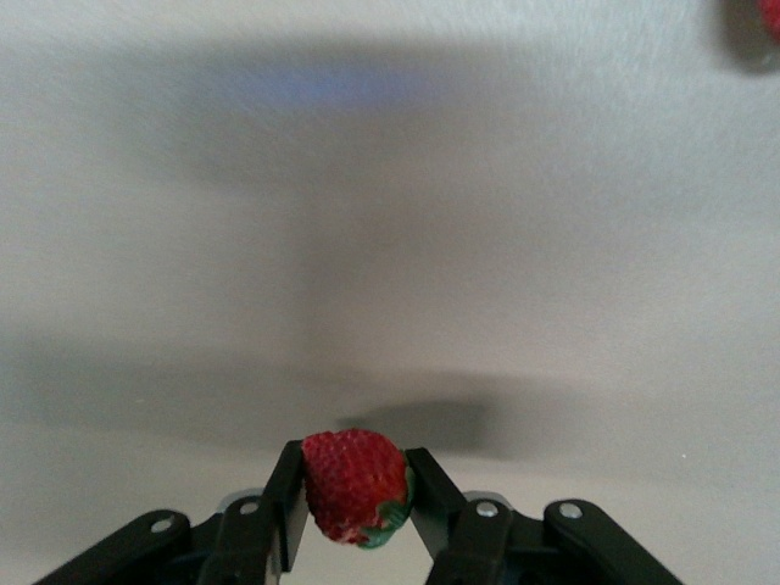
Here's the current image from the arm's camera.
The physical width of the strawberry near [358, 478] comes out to 3.1 centimetres.
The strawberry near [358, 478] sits 13.1 centimetres from the camera.
